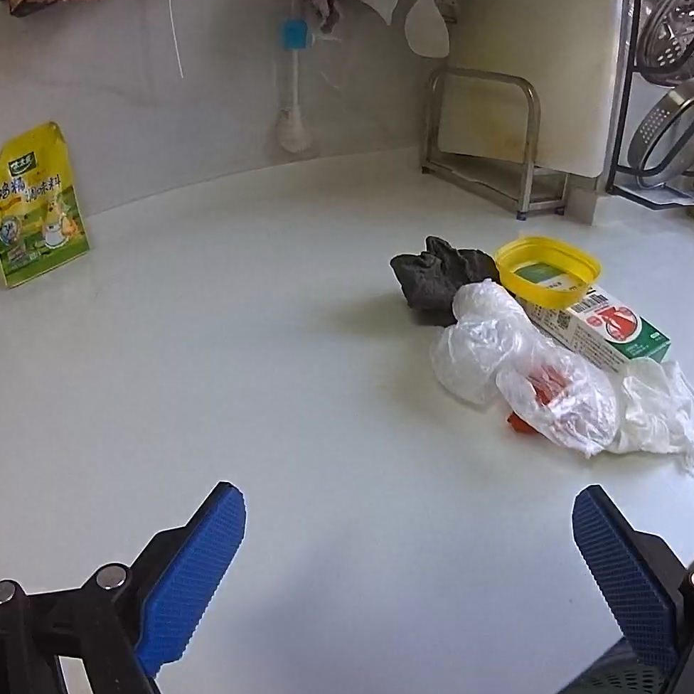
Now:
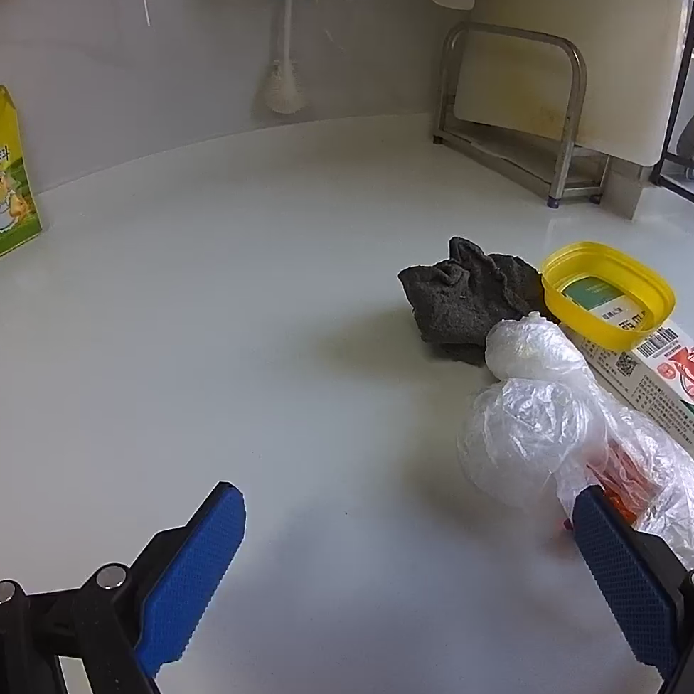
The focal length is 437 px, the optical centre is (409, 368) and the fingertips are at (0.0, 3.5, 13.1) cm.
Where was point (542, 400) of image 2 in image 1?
[489, 327]
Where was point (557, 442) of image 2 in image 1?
[498, 350]
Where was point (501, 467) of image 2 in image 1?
[460, 367]
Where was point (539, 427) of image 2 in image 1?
[485, 341]
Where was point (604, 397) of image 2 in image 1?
[540, 335]
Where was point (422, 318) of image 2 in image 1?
[407, 290]
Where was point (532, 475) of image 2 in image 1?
[480, 371]
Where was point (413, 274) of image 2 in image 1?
[399, 259]
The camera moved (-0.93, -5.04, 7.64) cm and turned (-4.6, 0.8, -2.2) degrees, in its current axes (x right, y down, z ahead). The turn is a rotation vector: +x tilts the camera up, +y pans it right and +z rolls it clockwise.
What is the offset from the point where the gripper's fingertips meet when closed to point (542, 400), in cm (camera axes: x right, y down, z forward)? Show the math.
In image 1: (489, 327)
Lens distortion: small
With the camera's turn undone = (489, 327) rotated by (4.6, -0.8, 2.2) degrees = (486, 294)
Disparity in y = 294 - 400 = -106 px
Pixels from centre = 294 - 368 = -74 px
Depth = (focal length × move down - pixels from centre × move ahead) / disparity = (437 × (-5.04) - (-74) × 7.64) / (-106) = (-2202.48 - (-565.36)) / (-106) = -1637.12 / (-106) = 15.4 cm
Right of the camera ≈ 4.9 cm
Down from the camera ≈ 1.2 cm
From the fingertips = (right, down, depth) - fingertips = (4.9, 1.2, 15.4) - (0.0, 3.5, 13.1) = (4.9, -2.3, 2.3) cm
Would the fingertips close on that exact spot? no
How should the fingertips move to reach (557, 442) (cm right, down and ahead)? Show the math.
In image 1: (498, 350)
Lens distortion: small
With the camera's turn undone = (498, 350) rotated by (4.6, -0.8, 2.2) degrees = (493, 318)
Disparity in y = 318 - 442 = -124 px
Pixels from centre = 318 - 368 = -50 px
Depth = (focal length × move down - pixels from centre × move ahead) / disparity = (437 × (-5.04) - (-50) × 7.64) / (-124) = (-2202.48 - (-382)) / (-124) = -1820.48 / (-124) = 14.7 cm
Right of the camera ≈ 5.2 cm
Down from the camera ≈ 2.6 cm
From the fingertips = (right, down, depth) - fingertips = (5.2, 2.6, 14.7) - (0.0, 3.5, 13.1) = (5.2, -0.9, 1.6) cm
Would the fingertips close on that exact spot? no
